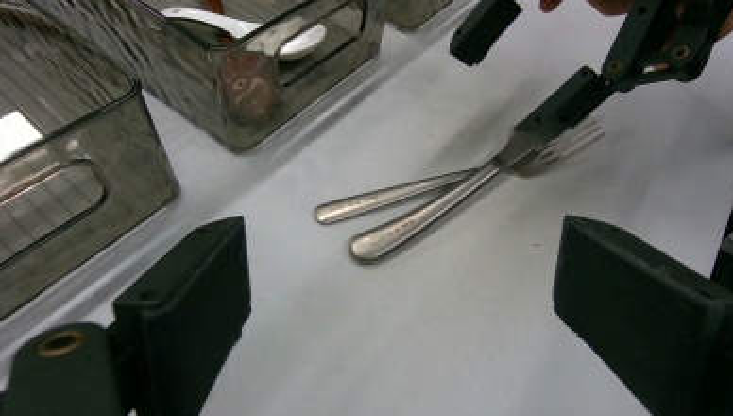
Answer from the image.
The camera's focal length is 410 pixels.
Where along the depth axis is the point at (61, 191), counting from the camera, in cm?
Estimated at 22.4 centimeters.
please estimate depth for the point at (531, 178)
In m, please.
Estimated at 0.268 meters.
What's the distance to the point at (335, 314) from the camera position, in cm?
Roughly 20.5 centimeters from the viewpoint.
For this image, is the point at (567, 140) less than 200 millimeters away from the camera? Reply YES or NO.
NO.
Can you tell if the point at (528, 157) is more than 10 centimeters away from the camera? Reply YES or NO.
YES.
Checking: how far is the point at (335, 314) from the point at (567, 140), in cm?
Around 20.6 centimeters.
